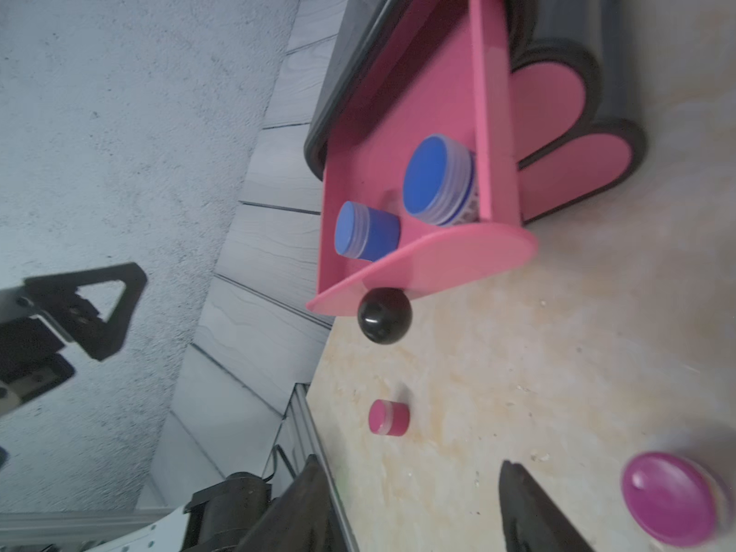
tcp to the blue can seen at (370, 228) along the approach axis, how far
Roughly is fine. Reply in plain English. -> About 110 mm, forward only.
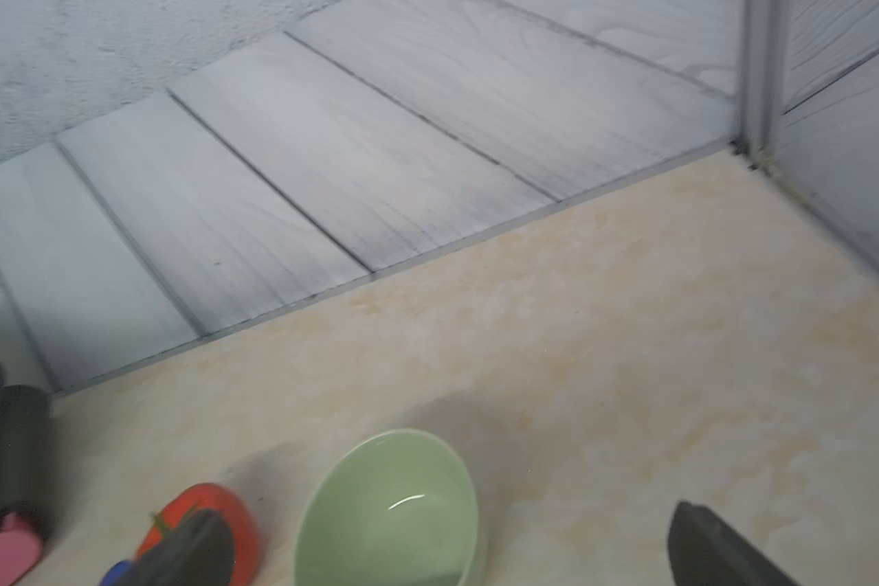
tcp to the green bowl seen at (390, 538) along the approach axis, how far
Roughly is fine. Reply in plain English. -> About 127 mm, forward only.
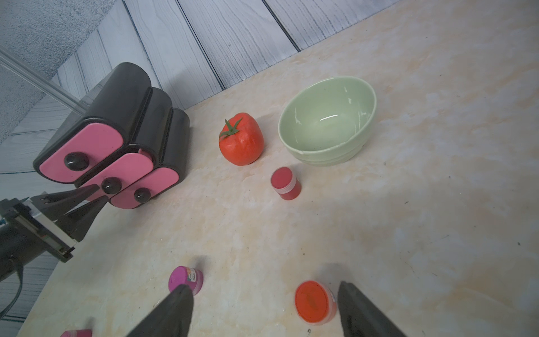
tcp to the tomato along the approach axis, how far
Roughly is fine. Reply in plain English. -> About 219 mm, forward only.
